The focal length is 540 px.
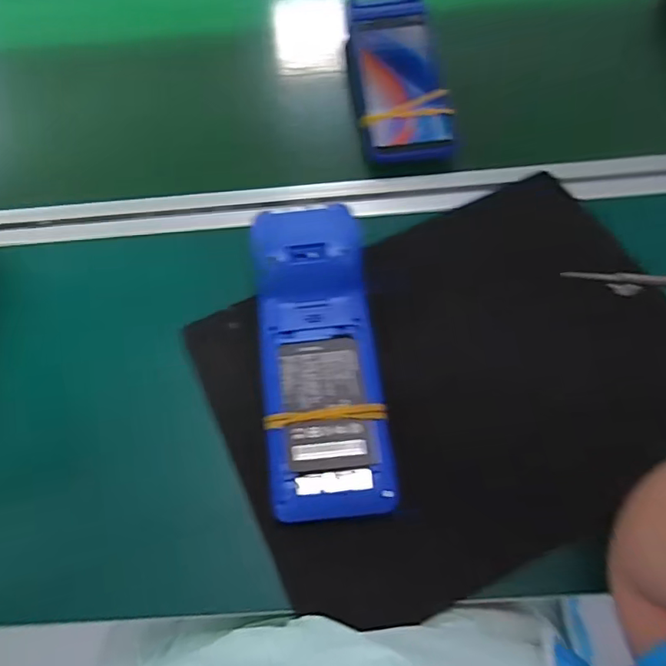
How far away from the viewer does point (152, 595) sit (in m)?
0.450

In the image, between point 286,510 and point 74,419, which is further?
point 74,419

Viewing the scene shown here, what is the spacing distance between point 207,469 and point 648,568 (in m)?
0.328

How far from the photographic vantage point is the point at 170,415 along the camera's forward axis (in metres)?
0.491

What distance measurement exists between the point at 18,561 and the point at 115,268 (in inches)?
9.72

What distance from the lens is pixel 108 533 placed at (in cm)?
45.5

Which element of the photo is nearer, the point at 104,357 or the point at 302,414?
the point at 302,414

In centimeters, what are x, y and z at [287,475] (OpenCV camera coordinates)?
(-3.1, 9.2, 36.5)

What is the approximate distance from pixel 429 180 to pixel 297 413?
0.265 m

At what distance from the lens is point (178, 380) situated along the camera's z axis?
19.52 inches

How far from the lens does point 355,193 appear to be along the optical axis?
516 millimetres

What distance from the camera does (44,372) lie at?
45.5 centimetres

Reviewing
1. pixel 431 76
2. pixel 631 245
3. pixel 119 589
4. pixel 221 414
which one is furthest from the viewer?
pixel 631 245

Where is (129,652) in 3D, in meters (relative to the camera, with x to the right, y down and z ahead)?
(-0.178, 0.276, 0.487)

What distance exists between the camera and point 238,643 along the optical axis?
328 mm

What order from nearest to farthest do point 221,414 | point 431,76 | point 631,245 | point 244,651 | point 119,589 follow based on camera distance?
point 244,651
point 221,414
point 119,589
point 431,76
point 631,245

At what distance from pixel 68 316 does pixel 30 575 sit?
0.678 ft

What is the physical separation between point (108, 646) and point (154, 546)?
0.142m

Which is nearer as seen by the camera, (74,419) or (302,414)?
(302,414)

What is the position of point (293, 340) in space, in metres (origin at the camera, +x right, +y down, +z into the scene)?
(-0.029, 0.004, 0.397)

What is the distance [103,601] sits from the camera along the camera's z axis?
0.436 meters

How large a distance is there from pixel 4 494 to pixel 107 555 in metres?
0.096

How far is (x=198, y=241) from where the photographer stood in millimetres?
493
